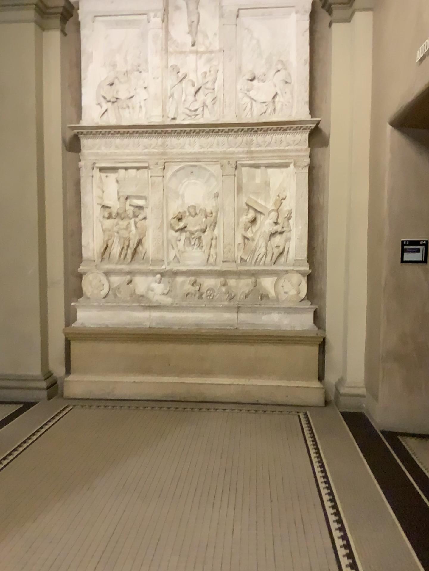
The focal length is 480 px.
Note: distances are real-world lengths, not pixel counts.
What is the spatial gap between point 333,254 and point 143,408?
2509mm

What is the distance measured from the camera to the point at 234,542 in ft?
8.43

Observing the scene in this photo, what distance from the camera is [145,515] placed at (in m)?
2.83

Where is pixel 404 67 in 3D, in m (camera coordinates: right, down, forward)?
(1.40, -1.61, 3.52)

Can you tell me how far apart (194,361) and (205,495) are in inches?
78.9

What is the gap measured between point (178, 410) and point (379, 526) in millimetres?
2387

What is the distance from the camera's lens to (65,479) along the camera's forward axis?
10.7ft

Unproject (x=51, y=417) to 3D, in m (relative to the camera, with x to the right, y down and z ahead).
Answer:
(-1.53, 1.25, 4.45)

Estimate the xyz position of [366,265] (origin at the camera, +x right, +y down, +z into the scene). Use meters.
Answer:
(1.46, -0.18, 4.60)

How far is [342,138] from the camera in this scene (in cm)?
498

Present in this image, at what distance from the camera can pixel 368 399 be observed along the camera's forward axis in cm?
468

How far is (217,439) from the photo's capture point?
400cm

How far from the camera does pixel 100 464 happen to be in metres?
3.50

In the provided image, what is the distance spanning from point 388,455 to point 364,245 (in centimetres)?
198

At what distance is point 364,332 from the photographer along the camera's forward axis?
474cm

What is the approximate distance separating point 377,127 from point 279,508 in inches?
131

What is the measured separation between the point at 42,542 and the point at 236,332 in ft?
9.17

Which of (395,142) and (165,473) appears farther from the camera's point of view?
(395,142)

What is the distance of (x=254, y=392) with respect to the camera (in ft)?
16.1

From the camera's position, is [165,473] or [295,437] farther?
[295,437]
